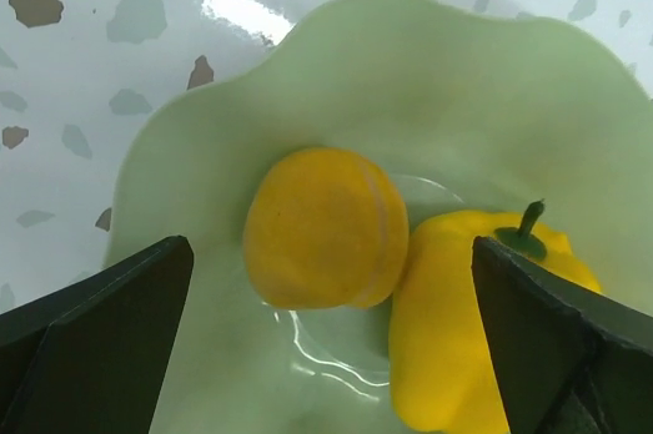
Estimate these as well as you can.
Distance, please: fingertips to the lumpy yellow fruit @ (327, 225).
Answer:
Something like 1.4 centimetres.
